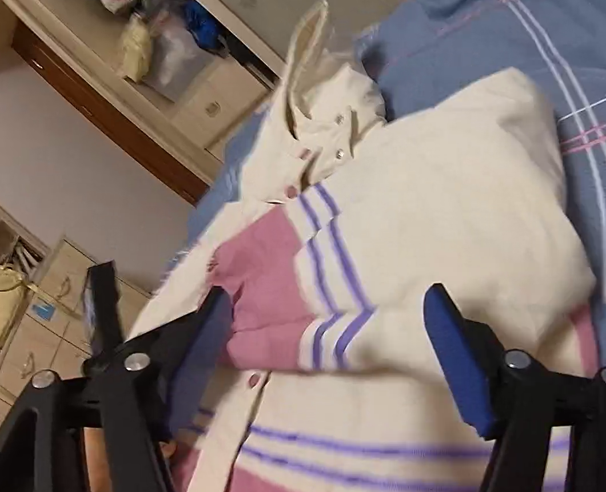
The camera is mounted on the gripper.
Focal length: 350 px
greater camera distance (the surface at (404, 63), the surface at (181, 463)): the surface at (404, 63)
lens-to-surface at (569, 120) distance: 195 millimeters
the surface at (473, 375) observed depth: 74 millimeters
